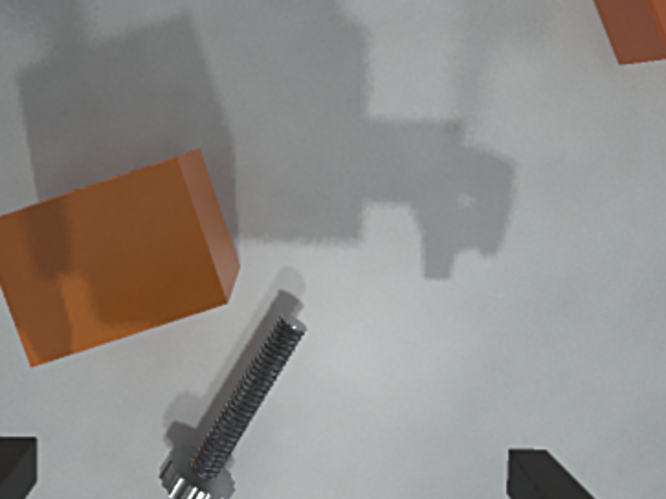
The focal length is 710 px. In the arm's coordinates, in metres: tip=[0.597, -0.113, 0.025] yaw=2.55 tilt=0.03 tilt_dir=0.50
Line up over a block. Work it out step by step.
Block: at (112, 257)
Where the gripper would land: (279, 358)
Error right in the picture ≈ -0.045 m
Error up in the picture ≈ 0.036 m
Picture right, in the arm's axes = (cos(yaw), sin(yaw)) = (cos(2.55), sin(2.55)) = (-0.830, 0.558)
Picture up, in the arm's axes = (-sin(yaw), cos(yaw)) = (-0.558, -0.830)
Move = error right * picture right + error up * picture up = -0.045 * (-0.830, 0.558) + 0.036 * (-0.558, -0.830) = (0.017, -0.055) m
Goal = tip + move = (0.597, -0.113) + (0.017, -0.055) = (0.614, -0.168) m
Distance to move = sqrt(0.017^2 + (-0.055)^2) = 0.058 m
Lined up to begin with (within 0.02 m)? 0.058 >= 0.02, so no
